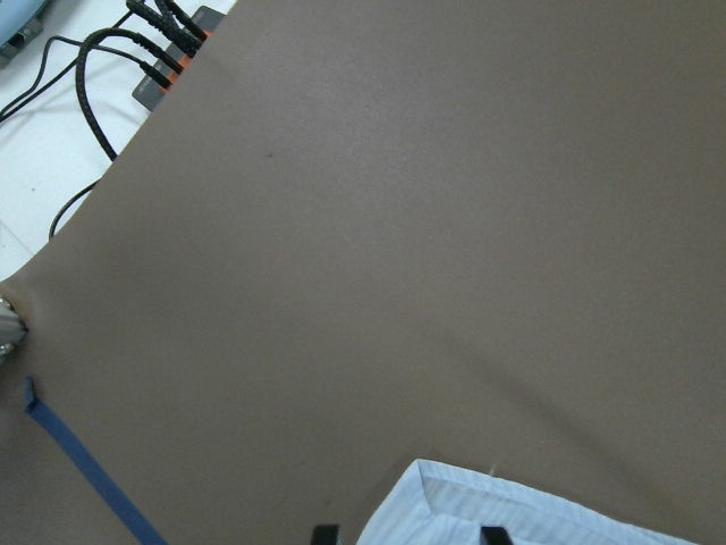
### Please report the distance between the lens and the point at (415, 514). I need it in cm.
22.9

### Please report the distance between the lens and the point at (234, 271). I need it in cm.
27.5

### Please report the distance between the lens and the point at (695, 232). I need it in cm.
22.6

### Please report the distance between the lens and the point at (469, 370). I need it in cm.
23.7

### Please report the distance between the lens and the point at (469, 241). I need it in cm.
24.9

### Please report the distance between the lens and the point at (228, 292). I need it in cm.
27.3

